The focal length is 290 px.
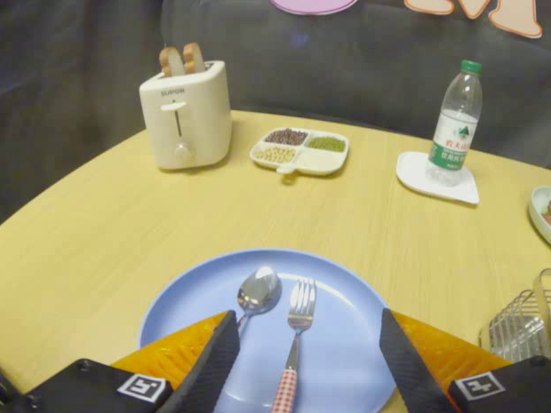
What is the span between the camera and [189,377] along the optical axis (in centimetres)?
8.3

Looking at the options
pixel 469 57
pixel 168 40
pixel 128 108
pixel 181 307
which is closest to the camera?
pixel 181 307

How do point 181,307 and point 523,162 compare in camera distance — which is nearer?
point 181,307

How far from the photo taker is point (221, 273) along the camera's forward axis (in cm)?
27.8

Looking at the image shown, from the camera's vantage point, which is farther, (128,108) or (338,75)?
(128,108)

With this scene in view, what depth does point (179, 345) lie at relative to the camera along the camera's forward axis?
0.11 m

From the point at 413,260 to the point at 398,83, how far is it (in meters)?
0.51

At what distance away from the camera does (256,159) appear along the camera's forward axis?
0.47 metres

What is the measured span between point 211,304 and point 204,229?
0.13 m

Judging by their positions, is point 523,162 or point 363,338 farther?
point 523,162

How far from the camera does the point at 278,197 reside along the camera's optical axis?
41.0cm

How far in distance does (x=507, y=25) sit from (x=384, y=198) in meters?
0.57

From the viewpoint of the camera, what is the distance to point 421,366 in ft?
0.27

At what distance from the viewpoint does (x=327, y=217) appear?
37.2cm

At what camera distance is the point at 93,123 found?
733mm

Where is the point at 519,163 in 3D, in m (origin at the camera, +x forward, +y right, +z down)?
(0.491, 0.557, -0.114)

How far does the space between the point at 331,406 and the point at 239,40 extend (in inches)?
33.24

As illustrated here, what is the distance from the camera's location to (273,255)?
0.29 m

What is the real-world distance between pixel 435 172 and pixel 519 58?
43.6 cm

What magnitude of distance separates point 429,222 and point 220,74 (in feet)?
1.40

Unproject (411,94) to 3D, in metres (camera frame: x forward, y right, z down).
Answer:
(0.588, 0.313, -0.308)

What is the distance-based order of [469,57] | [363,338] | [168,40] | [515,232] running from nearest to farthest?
[363,338], [515,232], [469,57], [168,40]

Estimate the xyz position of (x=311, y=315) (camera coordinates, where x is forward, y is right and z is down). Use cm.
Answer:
(24.7, 3.0, 11.5)
